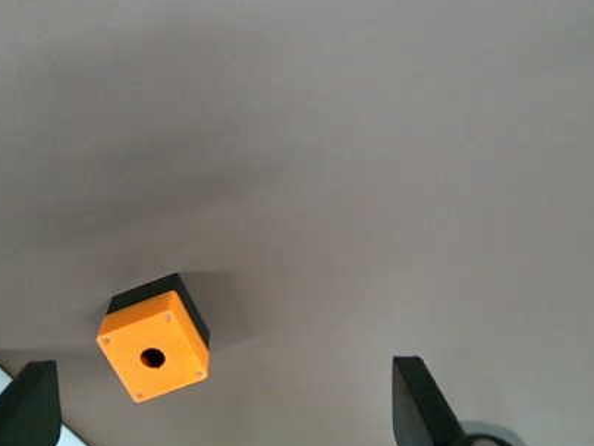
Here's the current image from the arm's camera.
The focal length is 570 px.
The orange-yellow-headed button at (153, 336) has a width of 8.9 centimetres.
